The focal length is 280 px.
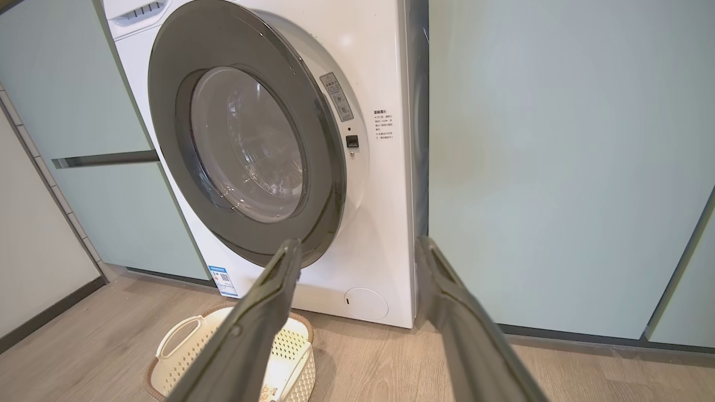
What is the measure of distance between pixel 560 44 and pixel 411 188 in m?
0.29

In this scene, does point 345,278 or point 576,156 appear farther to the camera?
point 345,278

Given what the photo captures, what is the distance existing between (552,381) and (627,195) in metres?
0.40

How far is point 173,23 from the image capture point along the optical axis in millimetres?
453

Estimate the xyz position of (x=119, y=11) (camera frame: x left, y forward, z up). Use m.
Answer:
(0.457, 0.499, 0.365)

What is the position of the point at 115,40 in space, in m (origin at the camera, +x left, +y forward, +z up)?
(0.496, 0.536, 0.330)

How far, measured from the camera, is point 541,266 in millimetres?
504

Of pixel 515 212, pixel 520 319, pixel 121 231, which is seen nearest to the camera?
pixel 515 212

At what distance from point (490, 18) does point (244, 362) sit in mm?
465

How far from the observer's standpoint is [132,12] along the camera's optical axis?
1.637 ft

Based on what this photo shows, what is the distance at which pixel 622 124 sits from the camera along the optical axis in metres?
0.38

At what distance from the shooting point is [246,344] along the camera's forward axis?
6.5 centimetres

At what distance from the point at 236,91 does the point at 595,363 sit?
36.83 inches

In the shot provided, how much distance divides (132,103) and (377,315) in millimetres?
767

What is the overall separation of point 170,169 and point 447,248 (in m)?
0.64

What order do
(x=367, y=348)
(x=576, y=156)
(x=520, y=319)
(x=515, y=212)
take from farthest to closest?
(x=367, y=348), (x=520, y=319), (x=515, y=212), (x=576, y=156)

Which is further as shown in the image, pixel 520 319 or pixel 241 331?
pixel 520 319

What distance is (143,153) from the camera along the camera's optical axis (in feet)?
2.27

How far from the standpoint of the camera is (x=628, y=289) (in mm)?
478

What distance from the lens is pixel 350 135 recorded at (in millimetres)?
503

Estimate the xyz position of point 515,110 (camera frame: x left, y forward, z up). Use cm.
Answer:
(-23.4, 40.6, 13.5)

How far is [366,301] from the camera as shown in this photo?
668 millimetres

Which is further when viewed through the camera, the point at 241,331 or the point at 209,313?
the point at 209,313
